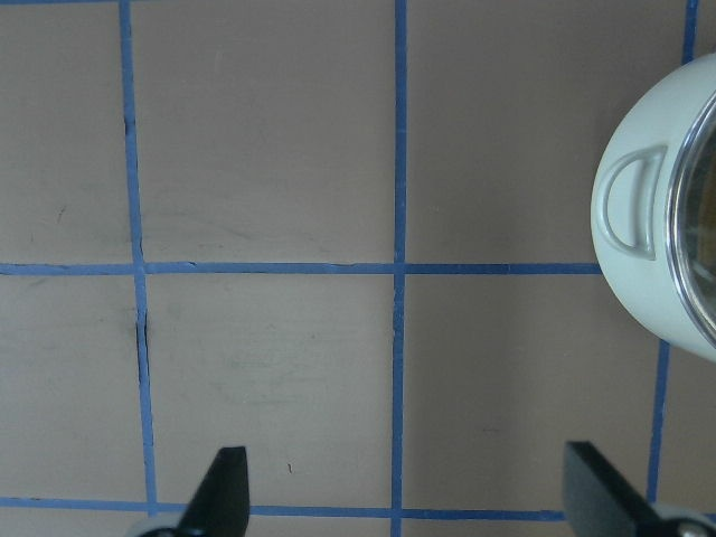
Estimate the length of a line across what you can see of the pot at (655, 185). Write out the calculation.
Physical size ≈ 18.4 cm
Edge pixels: (653, 87), (653, 332)
Apparent size = 332 − 87 = 245 px
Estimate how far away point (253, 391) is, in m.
0.49
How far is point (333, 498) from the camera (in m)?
0.50
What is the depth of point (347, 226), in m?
0.46
